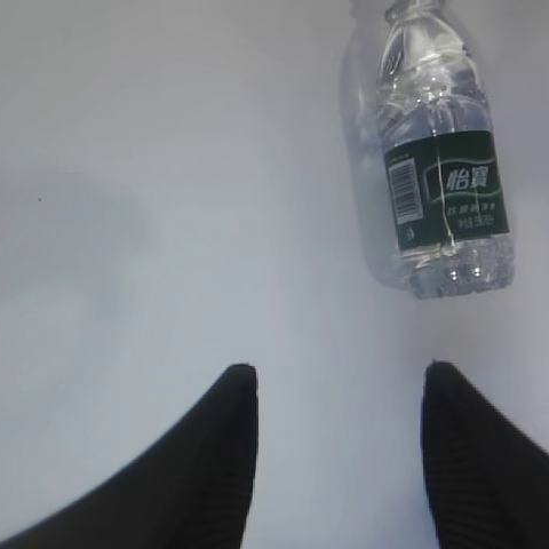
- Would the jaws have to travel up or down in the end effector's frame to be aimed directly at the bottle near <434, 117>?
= up
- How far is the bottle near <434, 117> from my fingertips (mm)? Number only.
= 201
